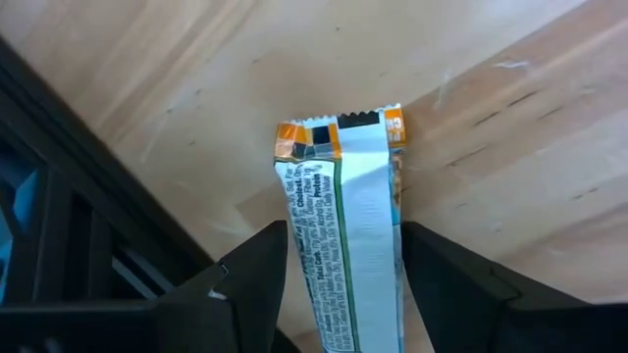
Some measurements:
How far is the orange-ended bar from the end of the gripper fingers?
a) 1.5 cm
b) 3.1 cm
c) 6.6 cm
a) 1.5 cm
